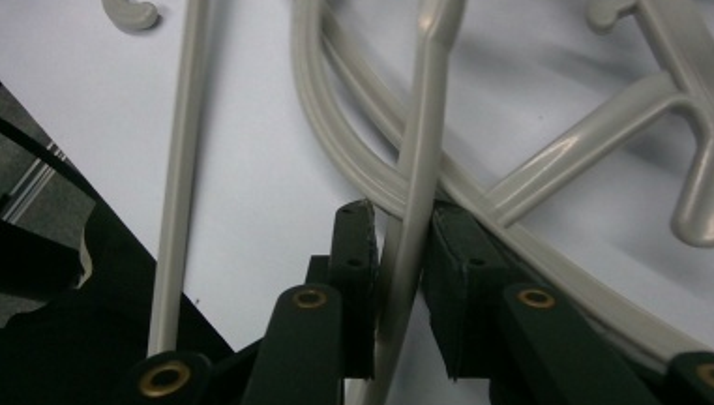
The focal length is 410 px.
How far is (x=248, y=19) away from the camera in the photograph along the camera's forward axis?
16.1 cm

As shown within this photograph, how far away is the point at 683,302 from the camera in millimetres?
92

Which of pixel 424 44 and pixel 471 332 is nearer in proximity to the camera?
pixel 471 332

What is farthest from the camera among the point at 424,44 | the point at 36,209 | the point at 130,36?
the point at 36,209

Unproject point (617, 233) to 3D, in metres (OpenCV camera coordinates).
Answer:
(0.066, 0.008, 0.100)

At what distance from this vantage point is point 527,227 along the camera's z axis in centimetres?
10.7

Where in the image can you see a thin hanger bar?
(418, 171)

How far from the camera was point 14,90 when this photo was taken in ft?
0.647

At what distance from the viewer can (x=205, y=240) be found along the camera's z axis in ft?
0.456

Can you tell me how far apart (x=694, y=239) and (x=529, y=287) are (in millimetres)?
44

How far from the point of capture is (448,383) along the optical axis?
0.103m

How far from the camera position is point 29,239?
1.257 ft

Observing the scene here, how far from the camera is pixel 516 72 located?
12.1 cm

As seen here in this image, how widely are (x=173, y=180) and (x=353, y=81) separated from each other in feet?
0.248

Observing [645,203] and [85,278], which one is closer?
[645,203]

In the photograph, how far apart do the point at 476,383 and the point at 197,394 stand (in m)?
0.073

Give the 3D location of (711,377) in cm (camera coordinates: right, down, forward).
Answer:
(4.7, 2.3, 5.2)

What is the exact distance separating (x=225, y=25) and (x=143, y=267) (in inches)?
6.22
